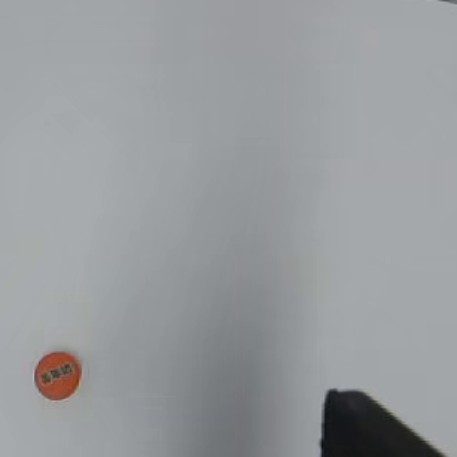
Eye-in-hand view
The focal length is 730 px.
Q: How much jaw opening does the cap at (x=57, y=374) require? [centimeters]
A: 2.9 centimeters
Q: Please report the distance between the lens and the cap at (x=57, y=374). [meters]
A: 0.462 meters
